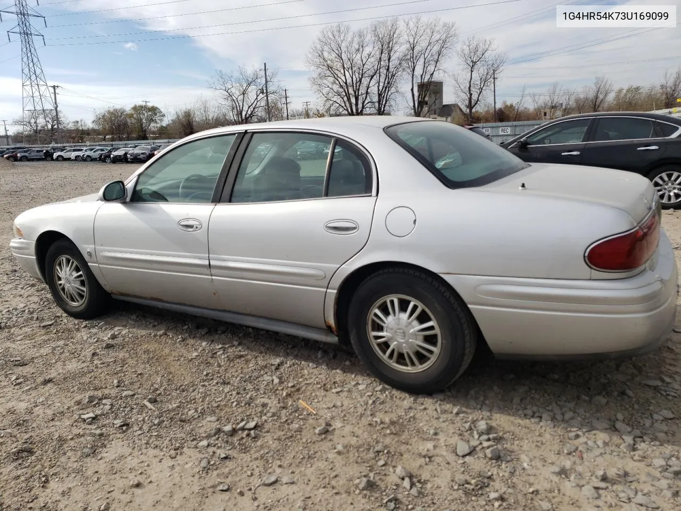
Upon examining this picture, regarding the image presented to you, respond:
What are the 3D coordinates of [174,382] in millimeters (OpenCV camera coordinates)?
(-1031, 787, 3260)

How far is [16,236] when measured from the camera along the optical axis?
4.66 metres

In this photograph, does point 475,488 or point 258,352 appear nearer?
point 475,488

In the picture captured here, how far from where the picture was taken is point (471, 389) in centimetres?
297

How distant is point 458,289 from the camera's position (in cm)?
260

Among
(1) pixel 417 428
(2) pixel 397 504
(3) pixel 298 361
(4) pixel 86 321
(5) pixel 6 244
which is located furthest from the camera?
(5) pixel 6 244

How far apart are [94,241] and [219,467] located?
2307mm

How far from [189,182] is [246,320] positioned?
106cm

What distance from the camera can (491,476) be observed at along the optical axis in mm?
2283

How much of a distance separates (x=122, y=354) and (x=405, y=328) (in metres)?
2.10

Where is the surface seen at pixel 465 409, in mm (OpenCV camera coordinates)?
(665, 817, 2789)

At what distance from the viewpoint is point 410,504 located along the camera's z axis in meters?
2.15

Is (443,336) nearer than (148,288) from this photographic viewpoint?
Yes

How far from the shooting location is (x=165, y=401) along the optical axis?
10.00 ft

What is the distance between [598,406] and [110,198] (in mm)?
3454

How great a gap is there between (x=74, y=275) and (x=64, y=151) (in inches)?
2359

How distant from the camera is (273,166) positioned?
337 centimetres

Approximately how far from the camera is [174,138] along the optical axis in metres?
77.3

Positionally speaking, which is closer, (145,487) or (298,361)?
(145,487)

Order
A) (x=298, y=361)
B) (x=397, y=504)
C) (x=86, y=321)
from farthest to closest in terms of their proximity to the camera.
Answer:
(x=86, y=321)
(x=298, y=361)
(x=397, y=504)

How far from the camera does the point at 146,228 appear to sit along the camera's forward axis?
12.1 ft

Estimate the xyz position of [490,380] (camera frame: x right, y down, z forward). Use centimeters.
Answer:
(88, 73, 306)

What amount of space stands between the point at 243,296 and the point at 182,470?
47.1 inches
